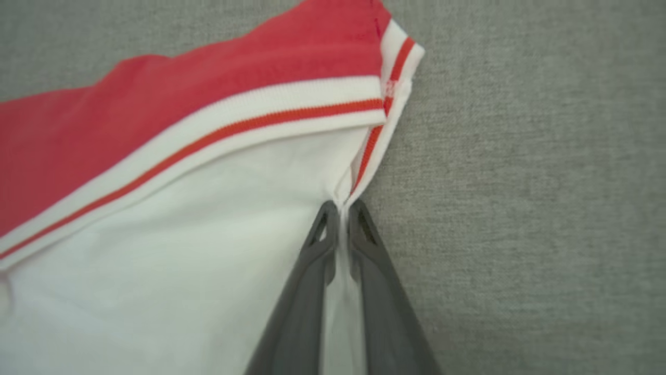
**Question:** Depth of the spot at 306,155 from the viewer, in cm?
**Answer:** 9.4 cm

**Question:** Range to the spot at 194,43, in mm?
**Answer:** 110 mm

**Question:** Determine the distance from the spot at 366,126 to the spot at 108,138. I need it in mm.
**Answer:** 111 mm

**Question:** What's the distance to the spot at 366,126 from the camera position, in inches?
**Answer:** 3.5 in

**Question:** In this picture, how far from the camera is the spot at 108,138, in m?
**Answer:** 0.109 m

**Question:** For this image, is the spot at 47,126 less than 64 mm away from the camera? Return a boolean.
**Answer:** false

